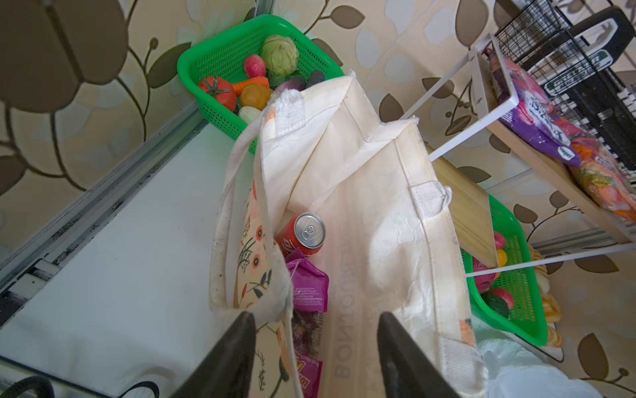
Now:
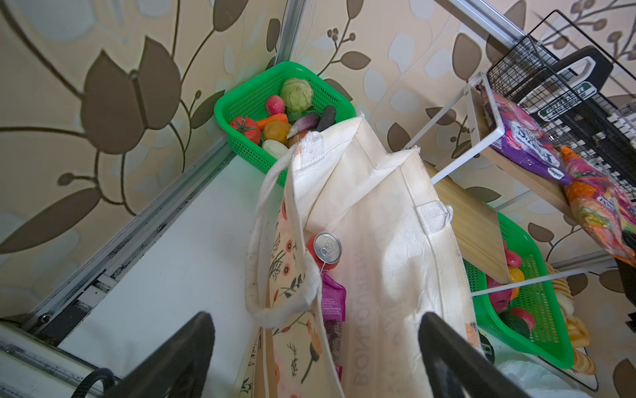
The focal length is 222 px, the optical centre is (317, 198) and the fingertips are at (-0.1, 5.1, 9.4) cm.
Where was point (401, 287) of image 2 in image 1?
[390, 276]
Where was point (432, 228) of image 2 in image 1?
[427, 211]
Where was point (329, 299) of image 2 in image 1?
[310, 289]
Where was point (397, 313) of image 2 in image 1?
[384, 304]
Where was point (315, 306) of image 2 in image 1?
[284, 315]
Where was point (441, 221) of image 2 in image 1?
[438, 204]
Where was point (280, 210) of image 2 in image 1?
[250, 189]
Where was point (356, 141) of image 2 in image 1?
[345, 107]
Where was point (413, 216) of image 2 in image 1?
[406, 197]
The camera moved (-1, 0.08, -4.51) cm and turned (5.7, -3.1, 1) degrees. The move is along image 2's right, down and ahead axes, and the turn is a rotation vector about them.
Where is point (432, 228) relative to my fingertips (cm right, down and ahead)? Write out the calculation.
In image 1: (427, 211)
Lens distortion: small
With the camera's turn undone = (427, 211) rotated by (-5.7, 3.1, -1) degrees = (444, 232)
Shift in x = 444 - 432 = 12 px
Pixels from centre = 444 - 317 = 127 px
Depth = (focal length · move right - pixels from centre · move ahead) / shift = (222 · (-1) - 127 · (-4.51)) / 12 = (-222 - (-572.77)) / 12 = 350.77 / 12 = 29.2 cm
Right of the camera ≈ 15.1 cm
Down from the camera ≈ 3.6 cm
Offset = (right, down, depth) - fingertips = (15.1, 3.6, 29.2) - (-0.1, 5.1, 9.4) = (15.2, -1.5, 19.8) cm
Is that point where the fingertips would close? no
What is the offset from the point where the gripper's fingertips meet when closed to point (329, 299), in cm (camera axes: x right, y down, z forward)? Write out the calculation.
In image 1: (310, 289)
Lens distortion: small
With the camera's turn undone = (310, 289) rotated by (-5.7, 3.1, -1) degrees = (324, 316)
Shift in y = 316 - 299 = 17 px
Pixels from centre = 316 - 198 = 118 px
Depth = (focal length · move down - pixels from centre · move ahead) / shift = (222 · 0.08 - 118 · (-4.51)) / 17 = (17.76 - (-532.18)) / 17 = 549.94 / 17 = 32.3 cm
Right of the camera ≈ 1.8 cm
Down from the camera ≈ 13.8 cm
Offset = (right, down, depth) - fingertips = (1.8, 13.8, 32.3) - (-0.1, 5.1, 9.4) = (1.9, 8.7, 22.9) cm
Is that point where the fingertips would close? no
